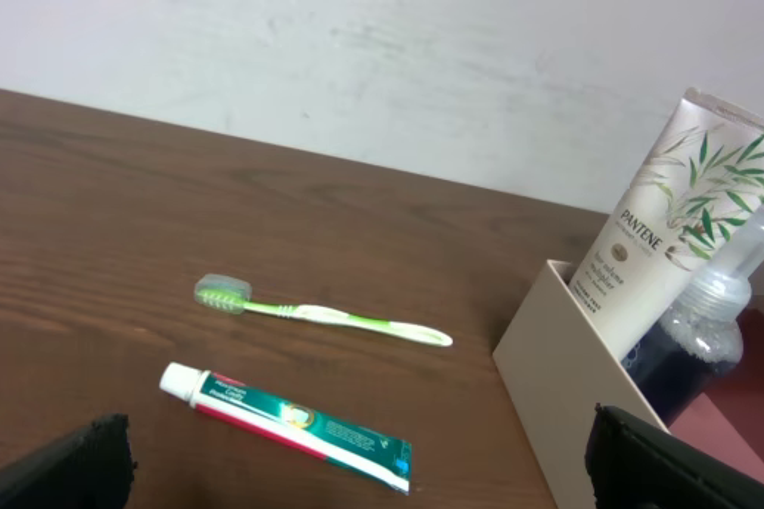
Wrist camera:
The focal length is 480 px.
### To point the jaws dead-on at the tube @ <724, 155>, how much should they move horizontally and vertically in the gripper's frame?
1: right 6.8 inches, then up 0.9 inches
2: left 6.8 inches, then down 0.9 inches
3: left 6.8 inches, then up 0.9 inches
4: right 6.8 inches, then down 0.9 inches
1

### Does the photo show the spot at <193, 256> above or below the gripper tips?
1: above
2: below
1

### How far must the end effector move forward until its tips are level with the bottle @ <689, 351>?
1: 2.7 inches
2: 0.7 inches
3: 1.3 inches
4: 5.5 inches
4

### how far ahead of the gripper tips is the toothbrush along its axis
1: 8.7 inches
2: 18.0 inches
1

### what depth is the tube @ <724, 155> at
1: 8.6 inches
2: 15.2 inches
1

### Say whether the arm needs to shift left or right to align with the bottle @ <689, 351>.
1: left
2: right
2

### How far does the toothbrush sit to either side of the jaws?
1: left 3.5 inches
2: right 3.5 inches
1

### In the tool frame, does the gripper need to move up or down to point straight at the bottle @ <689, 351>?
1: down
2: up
1

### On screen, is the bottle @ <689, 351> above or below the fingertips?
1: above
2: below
1

